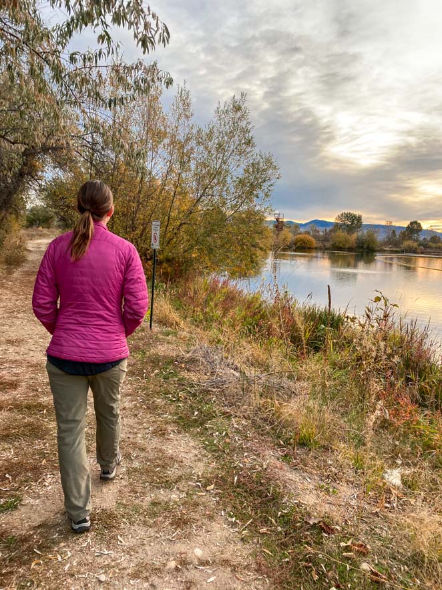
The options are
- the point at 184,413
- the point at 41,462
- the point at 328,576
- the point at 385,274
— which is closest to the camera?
the point at 328,576

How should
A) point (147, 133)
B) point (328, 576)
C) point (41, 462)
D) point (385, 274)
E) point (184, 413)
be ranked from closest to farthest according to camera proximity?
point (328, 576) → point (41, 462) → point (184, 413) → point (147, 133) → point (385, 274)

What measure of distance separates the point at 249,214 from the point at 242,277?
8.75 ft

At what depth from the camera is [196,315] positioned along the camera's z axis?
8.34 m

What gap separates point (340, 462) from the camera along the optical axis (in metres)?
3.09

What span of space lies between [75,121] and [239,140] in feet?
23.4

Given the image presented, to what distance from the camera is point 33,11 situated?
16.3ft

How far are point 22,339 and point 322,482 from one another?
17.6 ft

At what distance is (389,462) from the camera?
341 centimetres

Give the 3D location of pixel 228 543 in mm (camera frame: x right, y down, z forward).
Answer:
(44, 1545, 2246)

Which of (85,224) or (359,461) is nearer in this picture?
(85,224)

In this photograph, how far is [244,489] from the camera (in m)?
2.75

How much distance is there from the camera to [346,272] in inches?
1145

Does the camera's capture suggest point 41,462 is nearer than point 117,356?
No

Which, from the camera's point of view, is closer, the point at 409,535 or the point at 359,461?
the point at 409,535

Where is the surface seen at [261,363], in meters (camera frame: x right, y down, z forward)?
(0.59, 1.00, 5.28)

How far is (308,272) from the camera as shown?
2841cm

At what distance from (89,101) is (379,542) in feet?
24.5

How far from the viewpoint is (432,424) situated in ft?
14.6

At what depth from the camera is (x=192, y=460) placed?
311cm

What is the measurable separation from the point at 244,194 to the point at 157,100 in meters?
4.28

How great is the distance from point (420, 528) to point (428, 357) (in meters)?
4.83

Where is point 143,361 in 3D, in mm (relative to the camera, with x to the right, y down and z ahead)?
(-1168, 1001, 5469)
